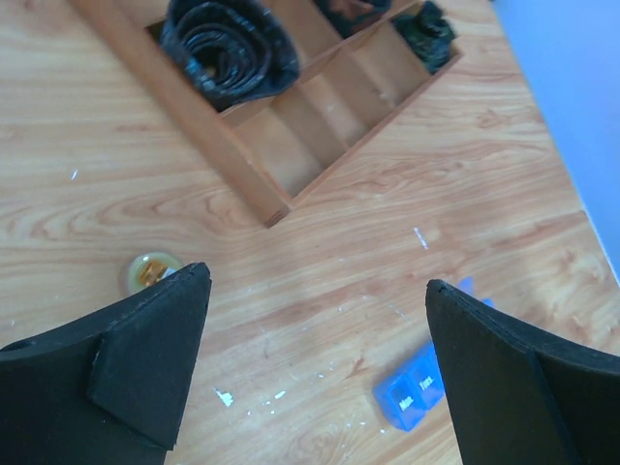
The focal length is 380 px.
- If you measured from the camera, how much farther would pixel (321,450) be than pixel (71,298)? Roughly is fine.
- 5 cm
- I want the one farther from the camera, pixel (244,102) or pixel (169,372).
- Pixel (244,102)
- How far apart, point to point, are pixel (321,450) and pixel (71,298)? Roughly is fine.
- 21 cm
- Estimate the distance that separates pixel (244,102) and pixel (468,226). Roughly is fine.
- 30 cm
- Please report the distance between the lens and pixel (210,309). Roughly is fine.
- 28 cm
